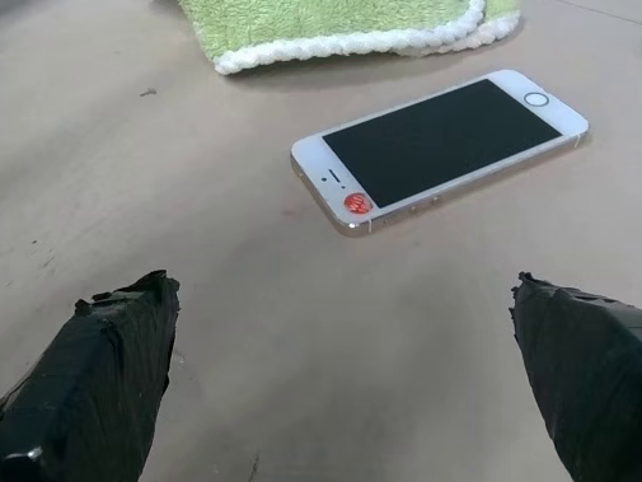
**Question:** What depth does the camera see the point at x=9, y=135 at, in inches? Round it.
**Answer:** 10

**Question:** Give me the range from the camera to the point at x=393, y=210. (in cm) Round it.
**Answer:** 19

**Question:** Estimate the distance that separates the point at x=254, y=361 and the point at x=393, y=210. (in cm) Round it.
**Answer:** 8

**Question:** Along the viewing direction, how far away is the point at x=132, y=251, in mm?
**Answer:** 187

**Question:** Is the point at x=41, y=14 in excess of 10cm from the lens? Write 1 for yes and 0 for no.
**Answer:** 1

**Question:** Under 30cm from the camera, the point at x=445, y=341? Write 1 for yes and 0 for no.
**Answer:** 1

